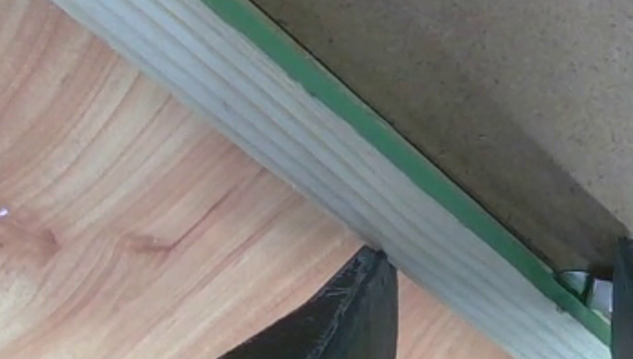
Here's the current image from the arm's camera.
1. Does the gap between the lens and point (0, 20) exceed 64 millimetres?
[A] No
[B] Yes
B
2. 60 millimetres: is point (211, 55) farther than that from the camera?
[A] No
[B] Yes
B
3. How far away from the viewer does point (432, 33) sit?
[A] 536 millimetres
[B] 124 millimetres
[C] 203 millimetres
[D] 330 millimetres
B
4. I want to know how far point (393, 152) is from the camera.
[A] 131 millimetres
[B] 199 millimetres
A
